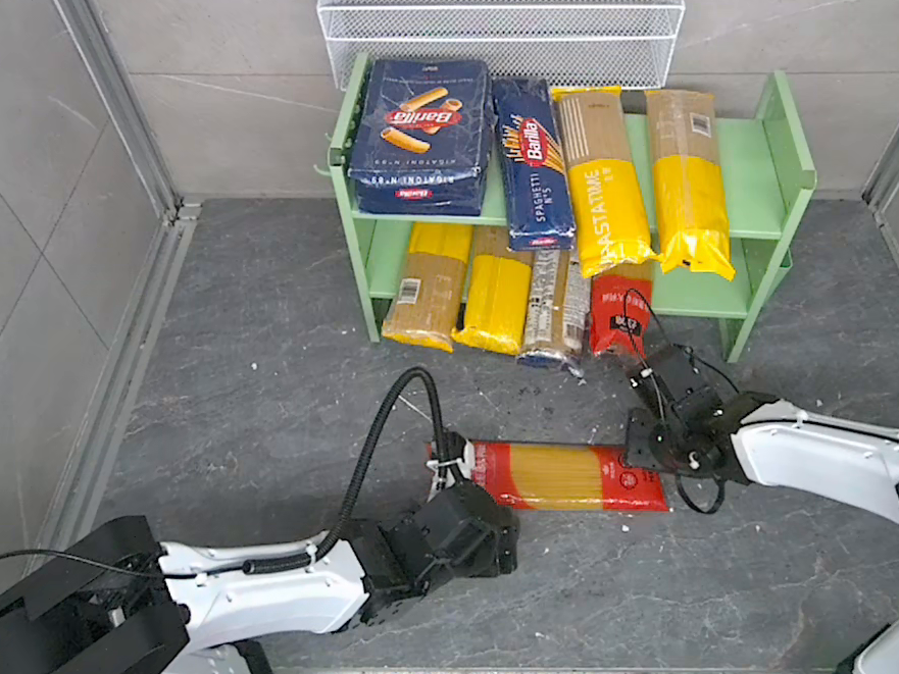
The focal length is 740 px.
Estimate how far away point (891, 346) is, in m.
1.054
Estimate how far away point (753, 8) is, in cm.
99.9
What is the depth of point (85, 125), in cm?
104.3
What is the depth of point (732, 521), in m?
0.890
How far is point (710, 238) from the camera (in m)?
0.768
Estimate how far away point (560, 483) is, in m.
0.900
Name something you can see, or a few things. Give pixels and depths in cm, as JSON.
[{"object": "blue Barilla spaghetti box", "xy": [537, 176], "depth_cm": 81.8}, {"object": "large yellow spaghetti bag front", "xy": [497, 288], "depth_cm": 92.0}, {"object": "yellow spaghetti bag with lettering", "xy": [612, 223], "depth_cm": 77.8}, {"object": "blue Barilla rigatoni box", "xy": [421, 140], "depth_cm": 82.6}, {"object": "yellow spaghetti bag", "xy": [691, 198], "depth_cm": 80.5}, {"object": "yellow spaghetti bag", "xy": [423, 309], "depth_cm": 90.2}]
